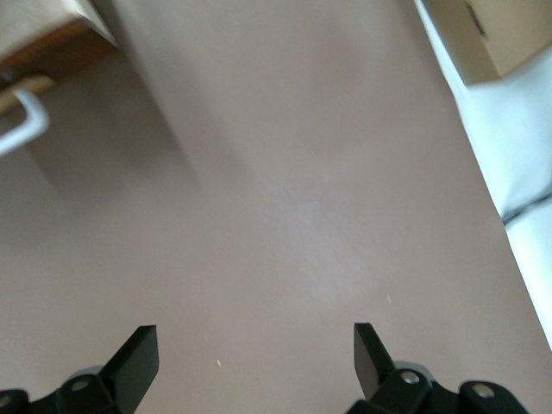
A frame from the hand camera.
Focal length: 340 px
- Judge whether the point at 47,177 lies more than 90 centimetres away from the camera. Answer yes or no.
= no
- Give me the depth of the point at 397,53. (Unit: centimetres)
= 46
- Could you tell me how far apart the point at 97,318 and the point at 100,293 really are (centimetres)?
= 4
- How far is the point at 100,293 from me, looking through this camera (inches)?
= 18
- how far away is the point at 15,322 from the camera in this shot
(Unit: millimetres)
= 456
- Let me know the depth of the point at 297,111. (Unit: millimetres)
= 455
